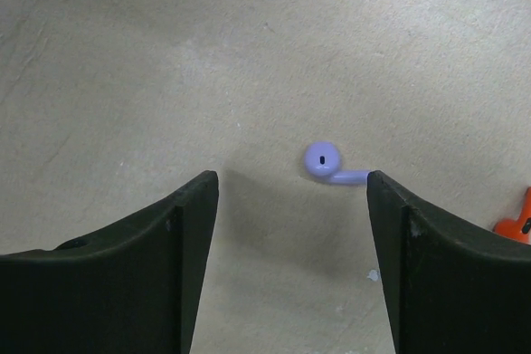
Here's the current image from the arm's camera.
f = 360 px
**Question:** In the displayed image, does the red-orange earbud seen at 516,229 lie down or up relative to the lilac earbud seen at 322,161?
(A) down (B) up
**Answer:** (A) down

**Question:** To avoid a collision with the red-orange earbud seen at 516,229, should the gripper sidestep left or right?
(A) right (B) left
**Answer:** (B) left

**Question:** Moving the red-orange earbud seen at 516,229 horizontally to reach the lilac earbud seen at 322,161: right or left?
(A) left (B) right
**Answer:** (A) left

